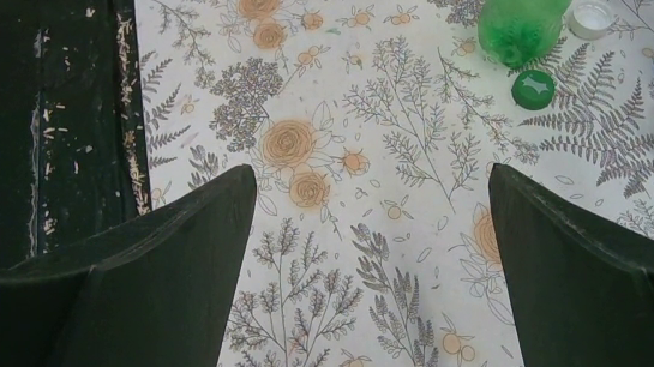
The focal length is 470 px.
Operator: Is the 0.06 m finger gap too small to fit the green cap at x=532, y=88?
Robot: Nope
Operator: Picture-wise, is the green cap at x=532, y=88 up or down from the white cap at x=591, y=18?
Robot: down
